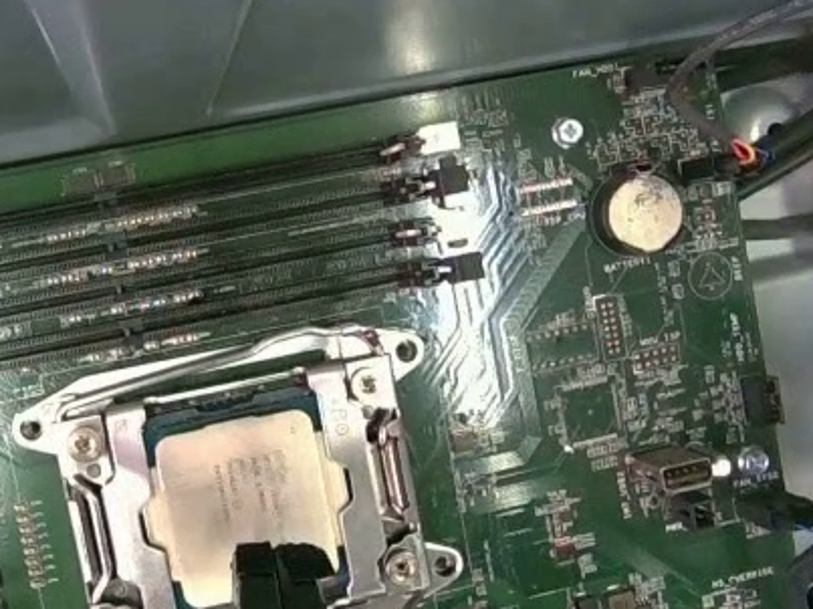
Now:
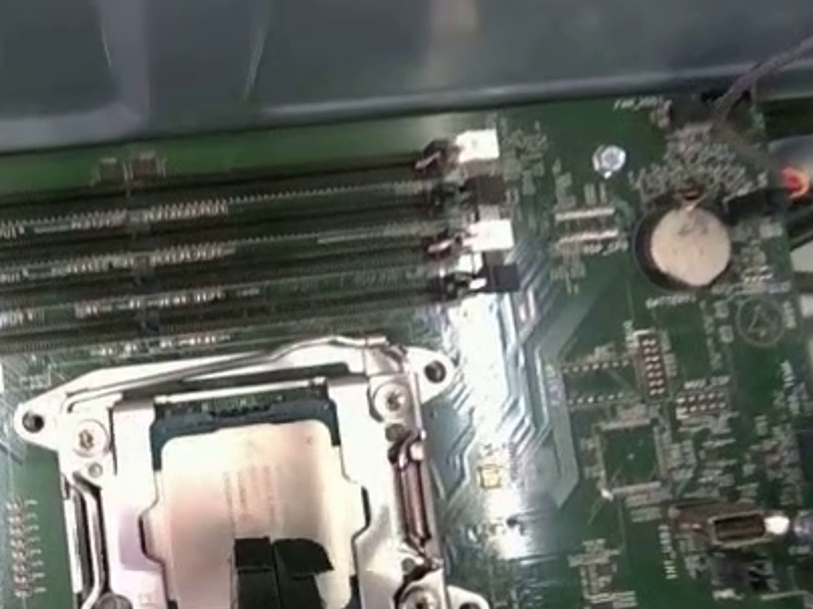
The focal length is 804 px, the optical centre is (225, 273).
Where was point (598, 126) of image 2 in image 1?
[556, 98]
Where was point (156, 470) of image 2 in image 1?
[151, 466]
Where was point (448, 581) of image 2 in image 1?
[426, 540]
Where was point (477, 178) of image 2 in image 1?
[439, 170]
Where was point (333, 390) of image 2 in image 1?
[312, 378]
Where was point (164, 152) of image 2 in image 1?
[133, 158]
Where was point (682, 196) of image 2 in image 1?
[637, 168]
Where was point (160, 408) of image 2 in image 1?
[150, 408]
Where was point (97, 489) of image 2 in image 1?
[98, 487]
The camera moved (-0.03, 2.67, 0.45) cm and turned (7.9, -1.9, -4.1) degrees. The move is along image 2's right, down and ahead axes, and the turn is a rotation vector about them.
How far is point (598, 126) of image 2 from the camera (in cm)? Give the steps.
Match in image 1: (556, 98)
Lens distortion: small
Without the rotation = (556, 98) rotated by (-7.9, 1.9, 4.1) degrees = (589, 234)
Parallax in y = 234 − 126 = 108 px
Pixels from centre = 234 − 273 = -39 px
Depth = (focal length × move down − pixels from centre × move ahead) / parallax = (804 × 2.67 − (-39) × 0.45) / 108 = (2146.68 − (-17.55)) / 108 = 2164.23 / 108 = 20.0 cm
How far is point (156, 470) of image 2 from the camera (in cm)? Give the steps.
Match in image 1: (151, 466)
Lens distortion: small
Without the rotation = (151, 466) rotated by (-7.9, 1.9, 4.1) degrees = (157, 582)
Parallax in y = 582 − 470 = 112 px
Pixels from centre = 582 − 273 = 309 px
Depth = (focal length × move down − pixels from centre × move ahead) / parallax = (804 × 2.67 − 309 × 0.45) / 112 = (2146.68 − 139.05) / 112 = 2007.63 / 112 = 17.9 cm
